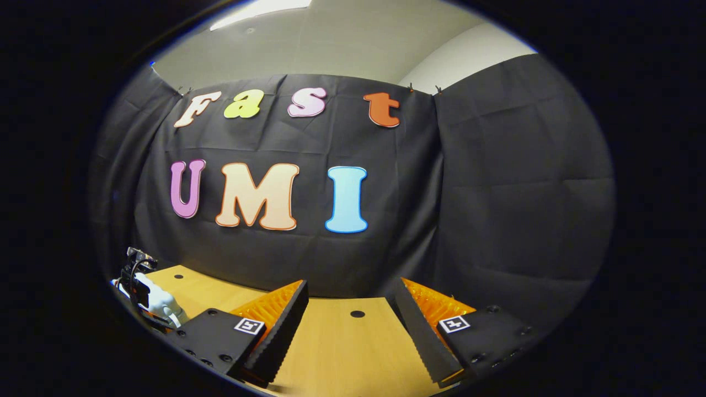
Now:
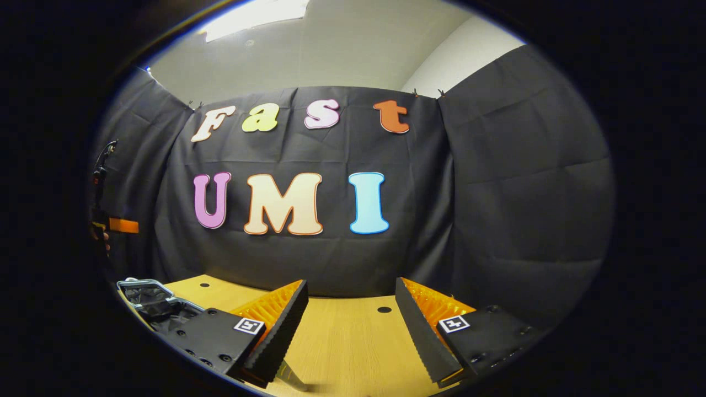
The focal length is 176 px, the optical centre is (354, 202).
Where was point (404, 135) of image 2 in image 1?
[392, 130]
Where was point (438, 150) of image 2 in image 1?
[428, 149]
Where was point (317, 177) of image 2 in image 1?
[295, 169]
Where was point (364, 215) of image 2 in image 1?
[341, 212]
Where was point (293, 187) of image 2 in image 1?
[268, 178]
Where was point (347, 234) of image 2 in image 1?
[322, 231]
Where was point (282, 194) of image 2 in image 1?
[256, 185]
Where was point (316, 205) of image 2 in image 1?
[291, 199]
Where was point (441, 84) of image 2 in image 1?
[439, 81]
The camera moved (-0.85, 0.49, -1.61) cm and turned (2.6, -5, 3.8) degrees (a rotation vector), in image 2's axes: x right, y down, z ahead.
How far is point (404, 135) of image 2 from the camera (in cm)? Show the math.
Same point in image 1: (392, 130)
Lens distortion: too large to triangulate
Depth by eye: about 24.0 cm
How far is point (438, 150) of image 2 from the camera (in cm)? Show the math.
Same point in image 1: (428, 149)
Lens distortion: too large to triangulate
Depth by eye: about 24.5 cm
